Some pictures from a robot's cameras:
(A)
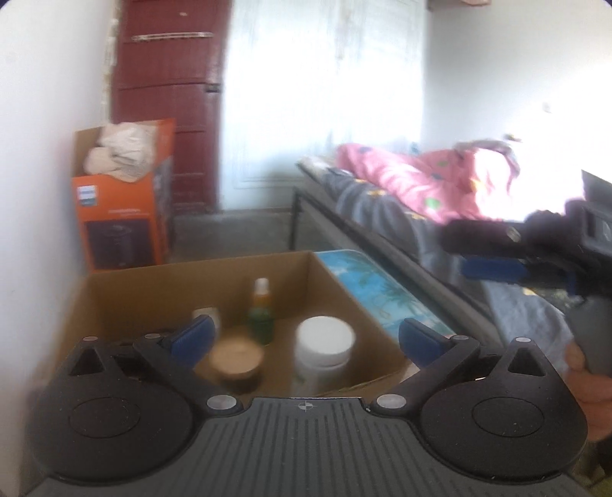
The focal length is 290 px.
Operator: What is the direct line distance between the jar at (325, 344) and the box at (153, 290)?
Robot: roughly 221 millimetres
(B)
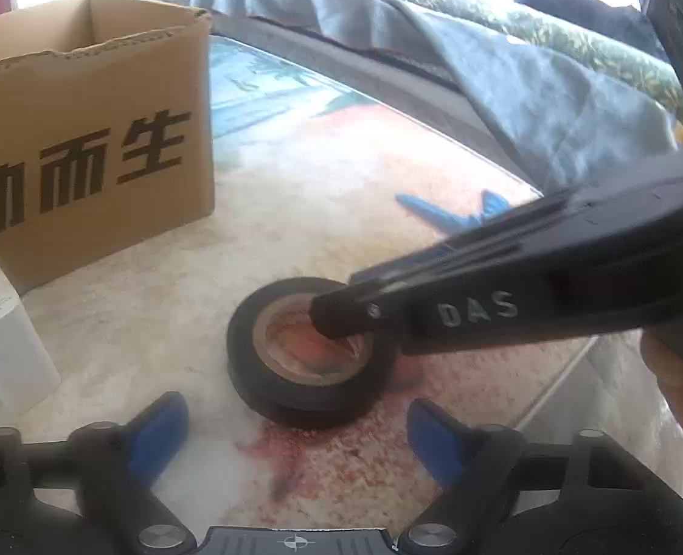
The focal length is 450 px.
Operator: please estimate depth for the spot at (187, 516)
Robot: roughly 123 millimetres
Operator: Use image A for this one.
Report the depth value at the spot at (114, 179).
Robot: roughly 973 millimetres
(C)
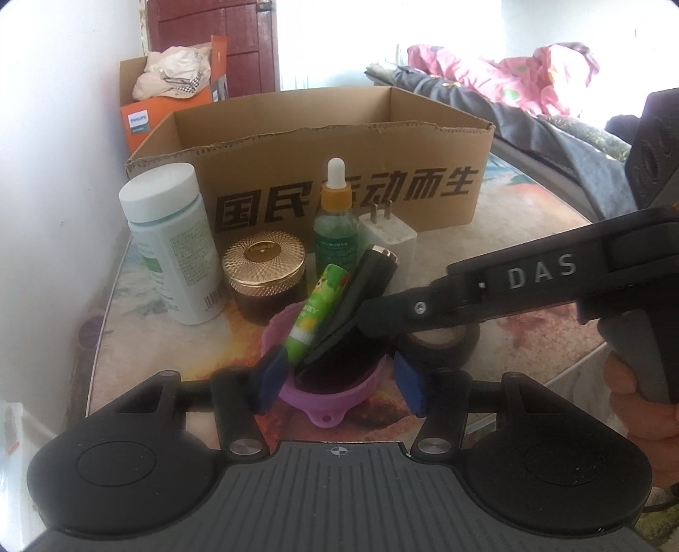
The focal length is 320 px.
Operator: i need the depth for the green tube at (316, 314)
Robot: roughly 178 millimetres
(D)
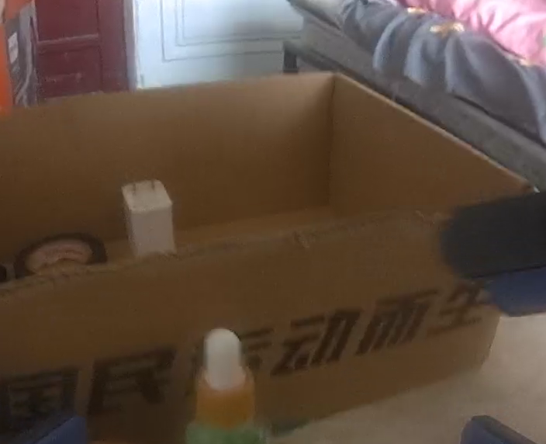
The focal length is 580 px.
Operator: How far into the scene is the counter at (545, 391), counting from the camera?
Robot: roughly 280 millimetres
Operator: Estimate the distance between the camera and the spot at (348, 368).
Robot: roughly 252 millimetres
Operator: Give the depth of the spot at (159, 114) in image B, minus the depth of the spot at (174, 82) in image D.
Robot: -1870 millimetres
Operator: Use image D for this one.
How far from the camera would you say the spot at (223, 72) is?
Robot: roughly 2085 millimetres
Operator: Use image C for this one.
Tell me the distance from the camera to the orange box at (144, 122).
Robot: roughly 1001 millimetres
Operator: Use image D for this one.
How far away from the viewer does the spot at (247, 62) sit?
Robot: roughly 2095 millimetres
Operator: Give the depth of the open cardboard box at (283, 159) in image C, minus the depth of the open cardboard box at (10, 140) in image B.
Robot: 70 millimetres
